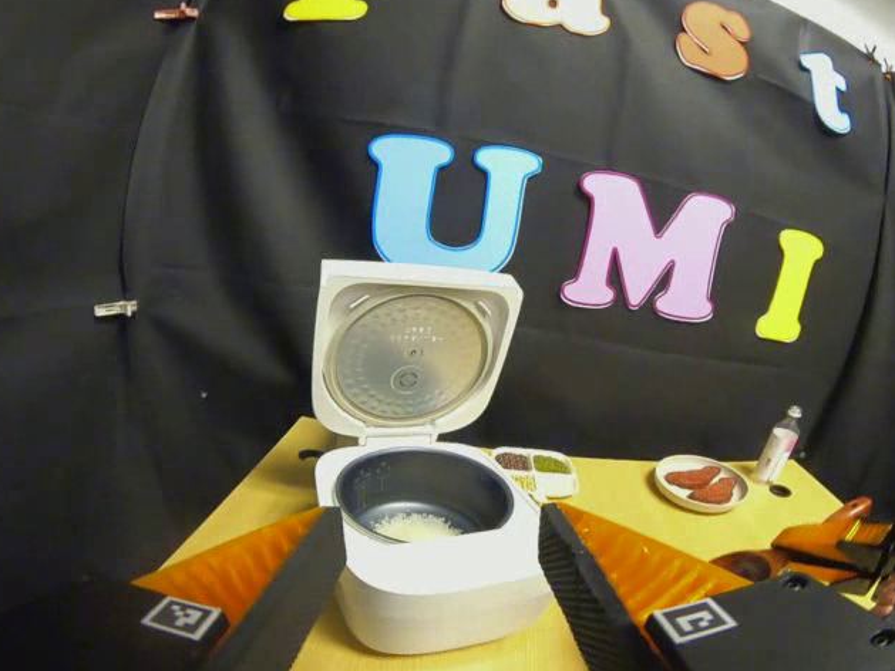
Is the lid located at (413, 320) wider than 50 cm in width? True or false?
false

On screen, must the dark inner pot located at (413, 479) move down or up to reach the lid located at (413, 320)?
up

